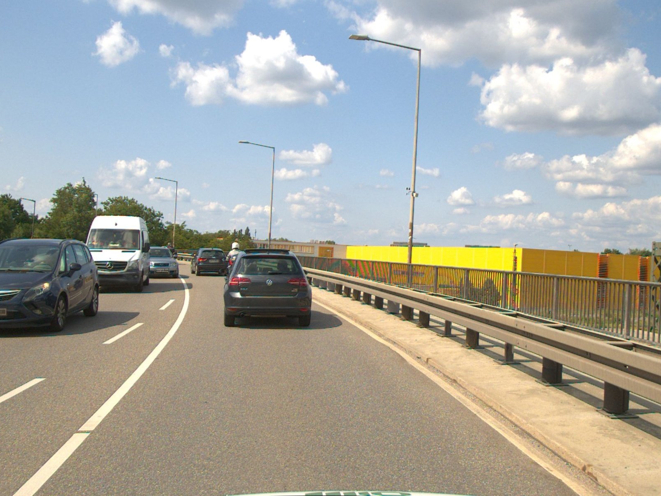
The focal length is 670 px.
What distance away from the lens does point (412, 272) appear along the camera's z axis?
2286 cm

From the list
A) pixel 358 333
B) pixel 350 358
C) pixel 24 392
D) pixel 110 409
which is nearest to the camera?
pixel 110 409

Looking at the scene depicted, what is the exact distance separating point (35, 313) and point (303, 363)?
557cm

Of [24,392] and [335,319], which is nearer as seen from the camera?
[24,392]

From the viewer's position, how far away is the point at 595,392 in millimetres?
6674

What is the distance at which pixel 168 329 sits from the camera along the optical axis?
12.5 metres

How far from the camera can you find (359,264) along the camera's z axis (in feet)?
97.8

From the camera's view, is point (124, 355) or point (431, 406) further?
point (124, 355)

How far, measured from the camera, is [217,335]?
11.7 meters

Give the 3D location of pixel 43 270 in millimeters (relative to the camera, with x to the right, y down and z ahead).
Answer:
(-5294, 389, 12238)

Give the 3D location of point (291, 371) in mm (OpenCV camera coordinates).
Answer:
(-488, 1462, 8259)

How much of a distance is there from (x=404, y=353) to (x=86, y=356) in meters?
4.49

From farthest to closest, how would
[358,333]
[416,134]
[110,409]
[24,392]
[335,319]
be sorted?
[416,134] > [335,319] > [358,333] > [24,392] > [110,409]

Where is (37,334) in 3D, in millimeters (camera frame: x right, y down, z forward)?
(-5111, 1435, 11598)

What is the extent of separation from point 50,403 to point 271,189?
141 ft

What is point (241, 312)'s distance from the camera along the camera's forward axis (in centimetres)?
1215

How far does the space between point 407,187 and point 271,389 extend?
18.2 metres

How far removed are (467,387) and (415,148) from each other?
1764 centimetres

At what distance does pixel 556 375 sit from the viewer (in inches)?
282

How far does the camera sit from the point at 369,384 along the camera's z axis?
763 centimetres

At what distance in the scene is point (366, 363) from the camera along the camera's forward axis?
8.96 meters

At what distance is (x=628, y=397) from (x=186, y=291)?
60.6ft
